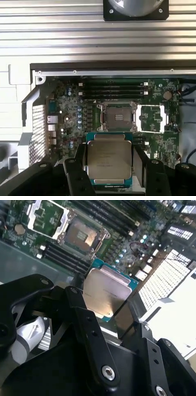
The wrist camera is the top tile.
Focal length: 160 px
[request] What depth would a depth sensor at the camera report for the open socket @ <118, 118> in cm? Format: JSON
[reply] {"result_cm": 37.7}
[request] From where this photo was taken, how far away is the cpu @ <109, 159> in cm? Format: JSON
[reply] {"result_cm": 15.5}
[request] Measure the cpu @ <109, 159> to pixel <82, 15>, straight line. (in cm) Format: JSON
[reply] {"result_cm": 35.7}
